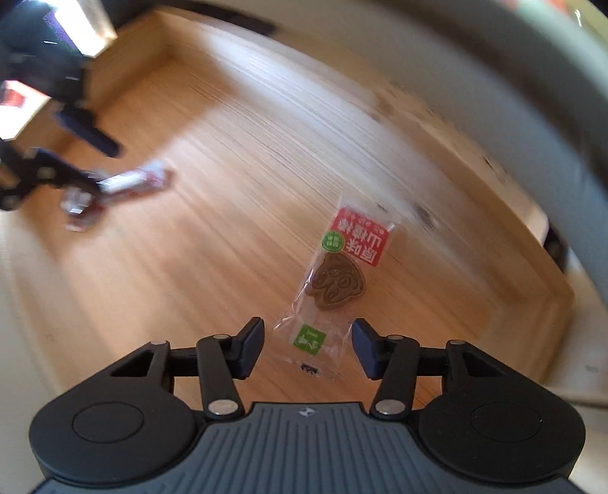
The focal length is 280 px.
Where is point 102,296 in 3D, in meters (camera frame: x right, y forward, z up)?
(-0.159, 0.179, -0.032)

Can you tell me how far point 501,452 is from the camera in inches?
1.35

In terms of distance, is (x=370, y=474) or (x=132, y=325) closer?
(x=370, y=474)

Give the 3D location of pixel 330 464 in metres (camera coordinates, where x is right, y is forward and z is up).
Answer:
(0.004, 0.040, -0.037)

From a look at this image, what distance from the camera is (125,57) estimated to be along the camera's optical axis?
0.190 m

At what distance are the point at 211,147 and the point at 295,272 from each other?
12.2 centimetres

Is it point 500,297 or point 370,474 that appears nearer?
point 370,474

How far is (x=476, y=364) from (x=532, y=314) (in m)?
0.099

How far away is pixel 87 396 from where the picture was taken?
0.047m

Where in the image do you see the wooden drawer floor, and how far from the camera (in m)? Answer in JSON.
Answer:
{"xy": [235, 213], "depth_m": 0.196}

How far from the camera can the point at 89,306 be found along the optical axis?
176 millimetres

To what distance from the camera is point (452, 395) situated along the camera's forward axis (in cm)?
5.5

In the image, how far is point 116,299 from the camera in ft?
0.588

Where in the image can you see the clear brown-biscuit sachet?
(334,281)

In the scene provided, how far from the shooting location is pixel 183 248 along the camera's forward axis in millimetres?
190

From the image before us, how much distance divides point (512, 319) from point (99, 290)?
11.82 inches

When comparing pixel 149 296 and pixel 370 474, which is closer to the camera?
pixel 370 474

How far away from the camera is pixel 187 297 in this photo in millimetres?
182

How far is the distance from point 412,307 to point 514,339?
0.074 meters
